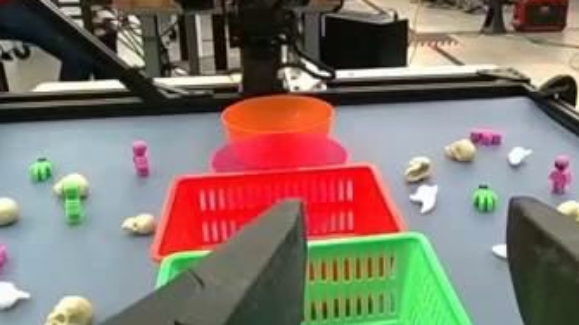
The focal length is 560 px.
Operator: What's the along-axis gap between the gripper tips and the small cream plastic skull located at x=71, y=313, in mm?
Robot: 181 mm in the pointing direction.
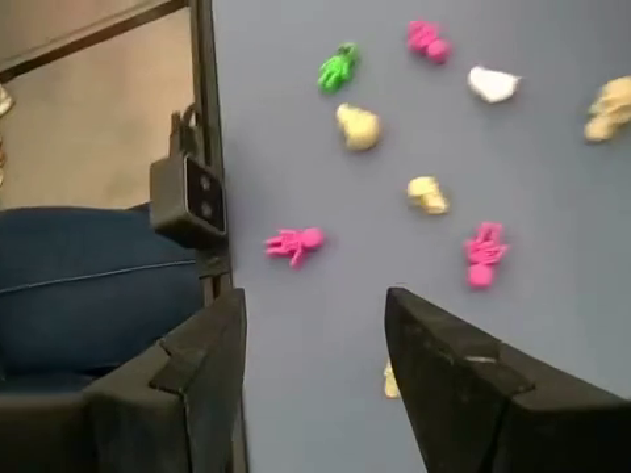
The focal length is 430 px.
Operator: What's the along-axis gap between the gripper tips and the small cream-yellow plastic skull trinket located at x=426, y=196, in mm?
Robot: 137 mm in the pointing direction.
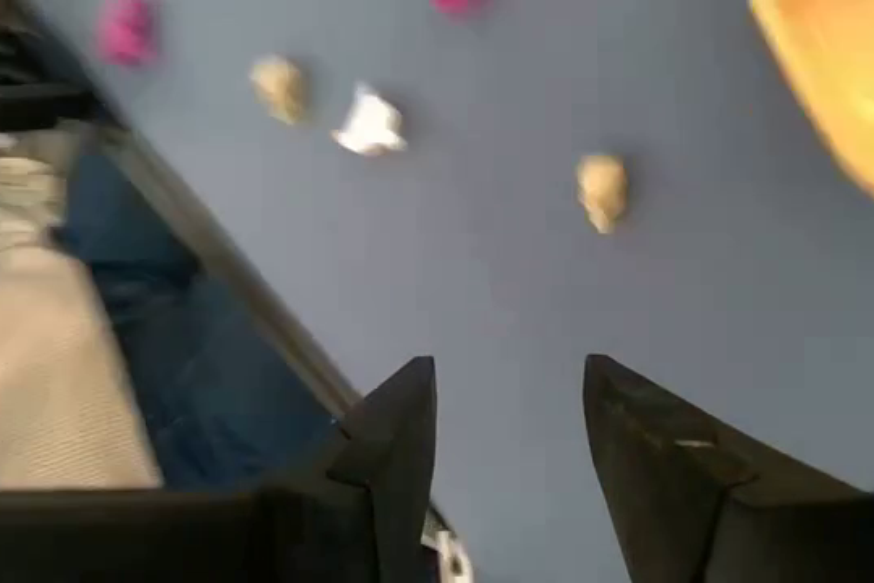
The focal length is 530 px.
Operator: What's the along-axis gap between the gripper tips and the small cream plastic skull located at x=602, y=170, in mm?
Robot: 81 mm in the pointing direction.
